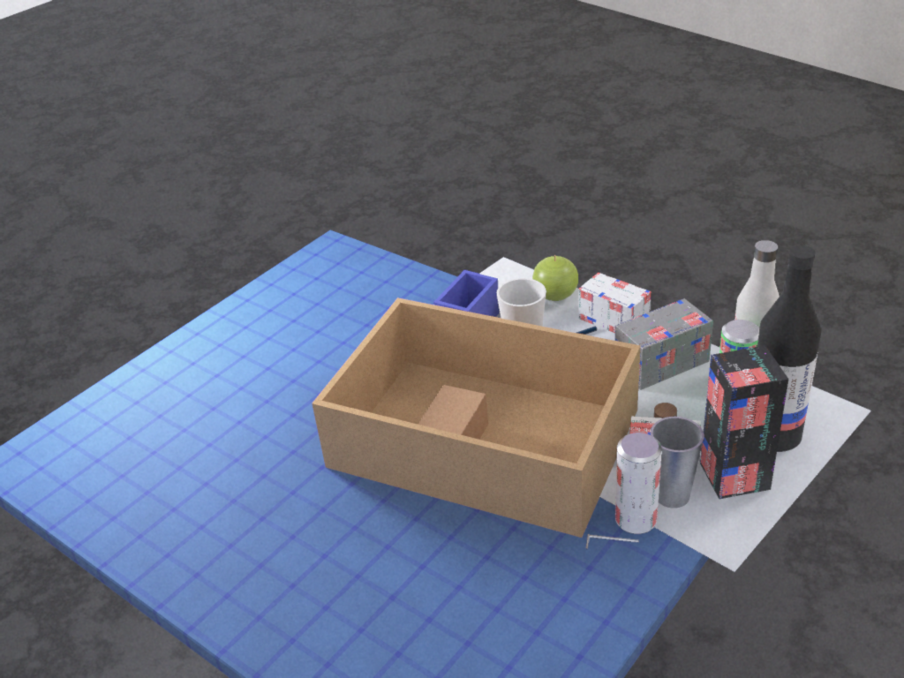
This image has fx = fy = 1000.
Prompt: What's the spatial distance between the can at 637,482 and the box at 611,302?
Response: Approx. 0.44 m

Prompt: camera to the box at 611,302 distance pls
Response: Approx. 1.59 m

Prompt: camera to the can at 637,482 distance pls
Response: Approx. 1.22 m

Prompt: From the camera, how far is the spot at pixel 704,355?
Response: Approx. 1.53 m

